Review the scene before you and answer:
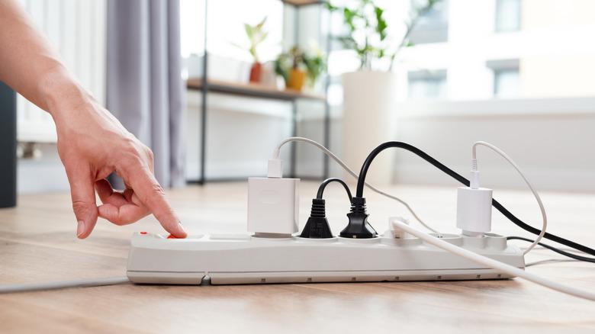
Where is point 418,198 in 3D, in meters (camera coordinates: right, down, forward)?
(0.49, 0.13, 2.24)

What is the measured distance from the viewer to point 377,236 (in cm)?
68

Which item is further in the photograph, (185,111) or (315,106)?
(315,106)

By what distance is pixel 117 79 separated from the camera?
232 centimetres

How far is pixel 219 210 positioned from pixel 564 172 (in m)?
2.19

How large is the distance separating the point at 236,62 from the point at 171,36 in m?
0.76

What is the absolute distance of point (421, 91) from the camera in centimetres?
371

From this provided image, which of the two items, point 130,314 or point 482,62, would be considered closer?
point 130,314

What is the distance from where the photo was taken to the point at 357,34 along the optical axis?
134 inches

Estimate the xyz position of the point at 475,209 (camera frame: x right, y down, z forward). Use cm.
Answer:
(21, 5, 66)

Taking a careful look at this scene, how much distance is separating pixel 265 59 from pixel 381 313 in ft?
9.97

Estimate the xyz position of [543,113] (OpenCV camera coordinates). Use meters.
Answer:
(1.37, -0.30, 3.09)

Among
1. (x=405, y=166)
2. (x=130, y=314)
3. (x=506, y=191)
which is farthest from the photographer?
(x=405, y=166)

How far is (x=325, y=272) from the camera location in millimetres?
642

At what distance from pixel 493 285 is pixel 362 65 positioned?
8.91ft

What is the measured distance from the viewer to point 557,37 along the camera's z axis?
10.7ft

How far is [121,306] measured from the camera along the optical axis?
1.80 feet

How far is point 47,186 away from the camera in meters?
2.31

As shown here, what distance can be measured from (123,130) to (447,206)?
4.72 ft

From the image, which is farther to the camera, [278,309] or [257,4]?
[257,4]

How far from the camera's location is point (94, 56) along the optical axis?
228 centimetres

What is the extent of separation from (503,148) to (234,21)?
1739 mm

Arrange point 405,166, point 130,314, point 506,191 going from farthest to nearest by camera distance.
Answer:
1. point 405,166
2. point 506,191
3. point 130,314
